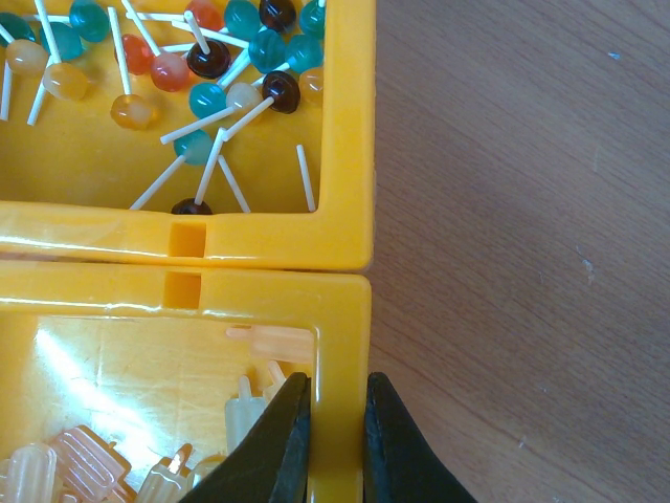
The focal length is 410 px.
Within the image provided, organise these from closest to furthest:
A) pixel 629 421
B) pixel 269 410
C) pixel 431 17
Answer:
pixel 269 410
pixel 629 421
pixel 431 17

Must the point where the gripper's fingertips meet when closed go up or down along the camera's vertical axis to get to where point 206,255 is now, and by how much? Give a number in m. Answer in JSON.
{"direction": "up", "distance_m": 0.033}

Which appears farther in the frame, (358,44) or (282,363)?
(282,363)

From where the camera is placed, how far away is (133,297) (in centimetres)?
7.6

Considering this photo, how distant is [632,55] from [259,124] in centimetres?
14.8

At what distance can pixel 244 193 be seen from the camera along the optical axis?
0.15 metres

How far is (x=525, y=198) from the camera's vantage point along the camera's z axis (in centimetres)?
15.4

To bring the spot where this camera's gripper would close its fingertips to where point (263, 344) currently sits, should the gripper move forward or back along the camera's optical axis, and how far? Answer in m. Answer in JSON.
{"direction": "forward", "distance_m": 0.049}

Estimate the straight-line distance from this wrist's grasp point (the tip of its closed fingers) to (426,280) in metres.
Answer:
0.07

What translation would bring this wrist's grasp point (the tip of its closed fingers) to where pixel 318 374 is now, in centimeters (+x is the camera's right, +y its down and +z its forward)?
(-0.4, -1.1, -2.0)

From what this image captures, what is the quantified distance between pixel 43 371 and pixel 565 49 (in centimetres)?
23.5

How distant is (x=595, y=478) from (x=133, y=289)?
0.16 meters

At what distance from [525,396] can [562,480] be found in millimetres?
30

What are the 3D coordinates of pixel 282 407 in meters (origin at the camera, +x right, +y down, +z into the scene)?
(-0.010, 0.029, 0.076)

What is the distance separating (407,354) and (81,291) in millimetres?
108

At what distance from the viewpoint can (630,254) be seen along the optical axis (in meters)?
0.15

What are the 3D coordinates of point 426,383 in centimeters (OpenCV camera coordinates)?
(3.3, 4.7, 14.7)

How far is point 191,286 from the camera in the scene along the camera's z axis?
0.08 meters

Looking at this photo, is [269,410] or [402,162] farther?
[402,162]

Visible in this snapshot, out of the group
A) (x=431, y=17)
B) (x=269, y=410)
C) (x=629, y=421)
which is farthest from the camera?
(x=431, y=17)

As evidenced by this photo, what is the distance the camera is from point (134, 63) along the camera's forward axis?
0.16 metres

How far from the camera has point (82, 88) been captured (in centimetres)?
15.9

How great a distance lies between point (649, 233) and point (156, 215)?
166 mm

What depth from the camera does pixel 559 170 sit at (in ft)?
0.51

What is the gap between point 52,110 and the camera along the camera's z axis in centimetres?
16.3

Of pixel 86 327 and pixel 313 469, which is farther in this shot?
pixel 86 327

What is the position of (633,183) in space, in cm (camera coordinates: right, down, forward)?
(11.2, -2.5, 15.2)
